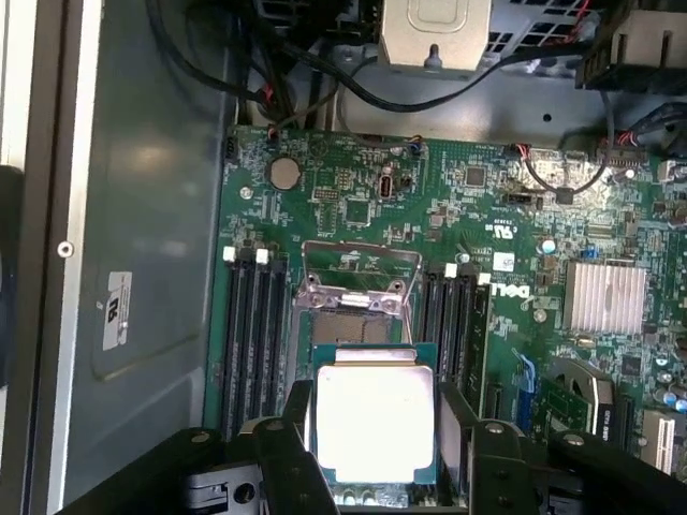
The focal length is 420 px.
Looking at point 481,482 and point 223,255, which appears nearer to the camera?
point 481,482

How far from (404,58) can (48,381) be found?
18.4 cm

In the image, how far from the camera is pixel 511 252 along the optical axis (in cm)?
27.1

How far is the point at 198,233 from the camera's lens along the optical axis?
9.82 inches

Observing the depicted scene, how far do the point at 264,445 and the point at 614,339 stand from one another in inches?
10.28

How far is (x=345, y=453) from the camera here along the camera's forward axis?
0.133 m

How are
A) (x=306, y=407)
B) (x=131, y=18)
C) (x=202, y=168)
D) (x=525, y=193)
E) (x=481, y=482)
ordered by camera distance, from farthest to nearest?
1. (x=525, y=193)
2. (x=202, y=168)
3. (x=131, y=18)
4. (x=306, y=407)
5. (x=481, y=482)

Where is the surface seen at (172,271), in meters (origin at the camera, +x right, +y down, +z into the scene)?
(-0.088, 0.005, 0.217)

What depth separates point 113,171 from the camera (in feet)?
0.512

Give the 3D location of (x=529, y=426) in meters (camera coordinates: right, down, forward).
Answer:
(0.115, 0.101, 0.258)

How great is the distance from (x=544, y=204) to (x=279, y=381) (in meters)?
0.206

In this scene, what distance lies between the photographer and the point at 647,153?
0.270 metres

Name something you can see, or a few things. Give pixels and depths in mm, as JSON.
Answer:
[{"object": "cpu", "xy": [374, 413], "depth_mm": 134}, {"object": "open socket", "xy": [356, 323], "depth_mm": 267}]

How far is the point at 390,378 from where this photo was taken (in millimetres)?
135

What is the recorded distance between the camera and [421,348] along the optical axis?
146mm

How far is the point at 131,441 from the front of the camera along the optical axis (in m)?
0.187

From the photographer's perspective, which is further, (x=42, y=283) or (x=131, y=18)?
(x=131, y=18)

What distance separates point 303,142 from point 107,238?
0.151 m
